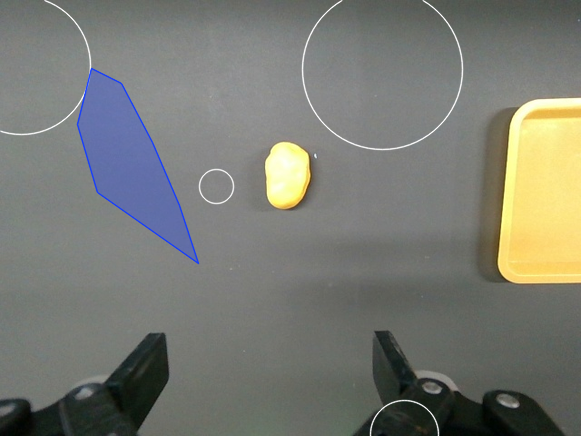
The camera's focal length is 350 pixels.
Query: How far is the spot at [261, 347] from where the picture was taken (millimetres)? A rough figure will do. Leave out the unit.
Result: 580
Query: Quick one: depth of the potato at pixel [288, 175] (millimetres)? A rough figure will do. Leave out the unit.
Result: 474
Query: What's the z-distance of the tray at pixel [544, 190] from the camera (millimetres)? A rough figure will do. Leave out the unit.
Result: 516
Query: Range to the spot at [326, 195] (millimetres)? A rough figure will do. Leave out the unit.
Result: 530
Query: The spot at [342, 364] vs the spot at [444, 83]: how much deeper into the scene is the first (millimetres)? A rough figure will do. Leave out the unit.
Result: 86
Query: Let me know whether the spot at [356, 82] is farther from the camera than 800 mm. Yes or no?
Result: no
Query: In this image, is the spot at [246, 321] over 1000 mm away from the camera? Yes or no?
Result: no
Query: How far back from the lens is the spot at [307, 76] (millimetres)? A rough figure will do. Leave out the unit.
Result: 499
